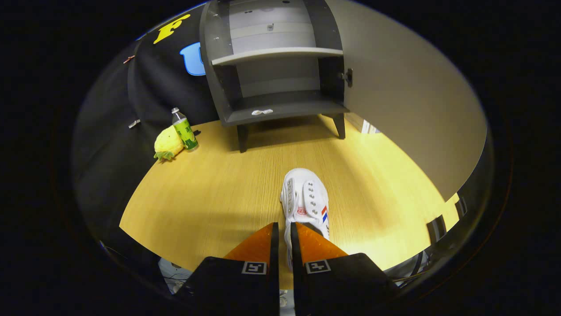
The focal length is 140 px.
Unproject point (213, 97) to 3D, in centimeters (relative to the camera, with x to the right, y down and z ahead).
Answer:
(-16.1, -16.9, 29.3)

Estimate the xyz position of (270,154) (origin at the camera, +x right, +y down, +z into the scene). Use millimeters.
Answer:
(-28, -13, 418)

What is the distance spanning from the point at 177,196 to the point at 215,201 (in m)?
0.138

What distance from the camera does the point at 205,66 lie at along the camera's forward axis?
0.775ft

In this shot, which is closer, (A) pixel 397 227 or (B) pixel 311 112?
(A) pixel 397 227

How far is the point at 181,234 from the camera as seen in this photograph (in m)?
0.227

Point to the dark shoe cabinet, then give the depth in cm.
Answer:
(280, 82), 52.3 cm

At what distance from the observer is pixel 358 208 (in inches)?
9.88

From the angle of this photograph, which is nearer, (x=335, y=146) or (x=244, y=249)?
(x=244, y=249)

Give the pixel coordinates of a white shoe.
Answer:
(305, 203)

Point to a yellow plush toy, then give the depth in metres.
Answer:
(167,144), 0.435 metres

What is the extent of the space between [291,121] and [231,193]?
39.4 cm

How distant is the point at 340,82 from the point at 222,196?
0.475 m

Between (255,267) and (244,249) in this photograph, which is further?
(244,249)

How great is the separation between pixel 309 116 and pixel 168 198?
24.77 inches

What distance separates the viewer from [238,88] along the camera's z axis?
48.7cm

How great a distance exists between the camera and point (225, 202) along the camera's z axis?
0.984 ft

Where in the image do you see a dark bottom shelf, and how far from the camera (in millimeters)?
(284, 111), 360 millimeters

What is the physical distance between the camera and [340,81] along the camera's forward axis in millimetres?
340

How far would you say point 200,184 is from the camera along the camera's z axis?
34.9 centimetres

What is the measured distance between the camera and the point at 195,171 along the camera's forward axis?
395 millimetres

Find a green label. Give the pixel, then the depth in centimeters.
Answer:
[185, 130], 43.2 centimeters
